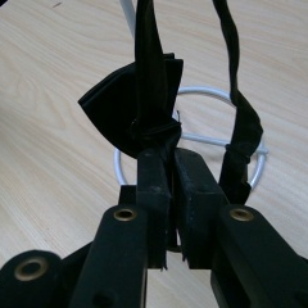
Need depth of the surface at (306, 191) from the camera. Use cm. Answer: Its depth is about 22.1cm.
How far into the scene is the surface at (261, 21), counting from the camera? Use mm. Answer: Looks like 308mm.
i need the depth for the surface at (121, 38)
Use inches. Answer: 13.8in, roughly.
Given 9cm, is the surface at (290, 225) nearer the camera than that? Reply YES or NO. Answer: NO
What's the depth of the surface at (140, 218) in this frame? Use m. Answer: Around 0.068m.
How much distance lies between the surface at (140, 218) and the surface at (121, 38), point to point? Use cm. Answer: Estimated: 32.8cm.
